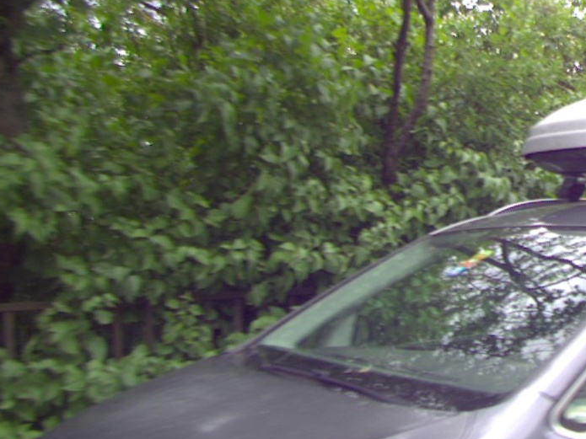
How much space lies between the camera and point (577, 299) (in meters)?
2.16

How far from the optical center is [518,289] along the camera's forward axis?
377cm

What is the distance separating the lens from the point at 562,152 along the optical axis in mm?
3133

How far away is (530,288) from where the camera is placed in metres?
3.70

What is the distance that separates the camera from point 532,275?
374 centimetres

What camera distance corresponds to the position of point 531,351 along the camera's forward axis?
12.5ft

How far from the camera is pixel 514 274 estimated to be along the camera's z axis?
3.84 metres

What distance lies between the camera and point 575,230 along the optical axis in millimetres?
2671

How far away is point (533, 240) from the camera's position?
2.74 meters
